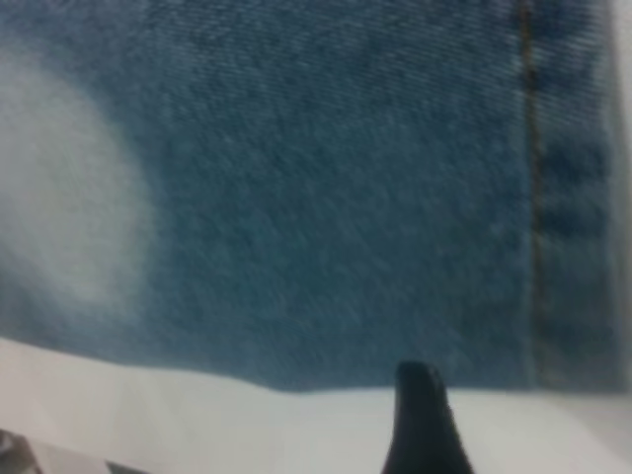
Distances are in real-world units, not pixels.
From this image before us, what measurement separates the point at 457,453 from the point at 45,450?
1.165ft

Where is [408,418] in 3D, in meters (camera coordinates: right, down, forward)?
(0.016, 0.029, 0.100)

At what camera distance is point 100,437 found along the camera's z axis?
323 millimetres

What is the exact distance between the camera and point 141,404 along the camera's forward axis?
0.279m

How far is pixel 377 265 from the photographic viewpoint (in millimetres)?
153

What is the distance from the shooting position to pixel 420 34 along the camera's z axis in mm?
118

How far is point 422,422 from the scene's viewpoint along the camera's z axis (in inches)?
3.87

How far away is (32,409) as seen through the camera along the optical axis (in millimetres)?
363

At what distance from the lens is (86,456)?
1.123 ft

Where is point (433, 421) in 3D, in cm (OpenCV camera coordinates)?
(2.0, 2.9, 9.9)

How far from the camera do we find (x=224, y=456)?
0.834 ft

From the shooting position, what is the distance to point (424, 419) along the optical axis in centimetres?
9.9

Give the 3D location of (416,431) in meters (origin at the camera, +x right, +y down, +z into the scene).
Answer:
(0.017, 0.030, 0.096)
